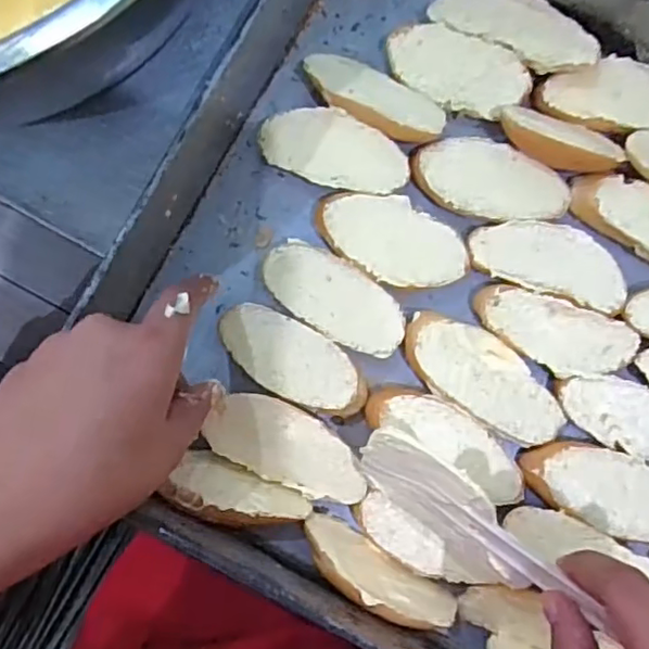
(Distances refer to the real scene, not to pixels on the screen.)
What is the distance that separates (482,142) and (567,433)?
0.582 feet

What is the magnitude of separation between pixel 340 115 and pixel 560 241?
5.78 inches

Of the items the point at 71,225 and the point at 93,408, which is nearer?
the point at 93,408

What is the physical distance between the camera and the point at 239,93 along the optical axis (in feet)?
1.20

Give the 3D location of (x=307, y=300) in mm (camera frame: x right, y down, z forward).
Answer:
(-9, -14, 369)

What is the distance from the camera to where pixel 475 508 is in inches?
11.56

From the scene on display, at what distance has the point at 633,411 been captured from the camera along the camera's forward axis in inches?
14.55

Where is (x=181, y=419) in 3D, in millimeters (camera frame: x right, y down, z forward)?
(-65, 44, 300)

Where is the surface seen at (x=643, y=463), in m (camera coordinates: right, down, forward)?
(0.178, 0.078, 0.367)

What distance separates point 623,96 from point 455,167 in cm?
10.9

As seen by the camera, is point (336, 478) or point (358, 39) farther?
point (358, 39)

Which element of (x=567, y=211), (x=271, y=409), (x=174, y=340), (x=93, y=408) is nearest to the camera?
(x=93, y=408)

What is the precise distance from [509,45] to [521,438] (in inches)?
8.95

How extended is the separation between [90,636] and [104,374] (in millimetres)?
259

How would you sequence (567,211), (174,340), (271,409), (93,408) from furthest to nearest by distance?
(567,211) → (271,409) → (174,340) → (93,408)

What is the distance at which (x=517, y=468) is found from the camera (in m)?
0.37

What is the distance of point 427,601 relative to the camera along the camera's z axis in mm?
350

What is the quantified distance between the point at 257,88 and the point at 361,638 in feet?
0.99

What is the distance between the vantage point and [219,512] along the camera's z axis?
336mm

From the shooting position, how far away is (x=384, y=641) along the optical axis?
1.049 ft

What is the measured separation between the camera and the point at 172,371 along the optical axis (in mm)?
277

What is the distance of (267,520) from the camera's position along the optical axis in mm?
338
